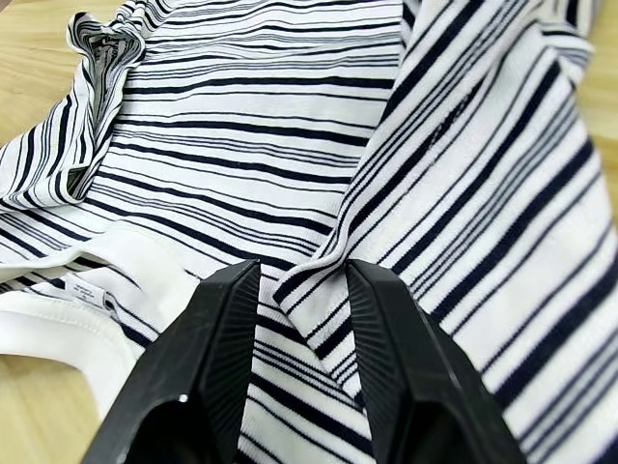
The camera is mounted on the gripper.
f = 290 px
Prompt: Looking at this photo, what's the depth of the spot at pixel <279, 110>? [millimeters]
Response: 137mm

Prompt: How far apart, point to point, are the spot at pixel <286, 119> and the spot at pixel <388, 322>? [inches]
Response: 4.2in

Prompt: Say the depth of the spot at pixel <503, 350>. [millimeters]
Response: 76mm

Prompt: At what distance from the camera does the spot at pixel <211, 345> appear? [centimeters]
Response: 5.9cm

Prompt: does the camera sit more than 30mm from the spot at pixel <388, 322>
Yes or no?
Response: yes

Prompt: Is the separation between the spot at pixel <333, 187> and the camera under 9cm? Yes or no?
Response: no

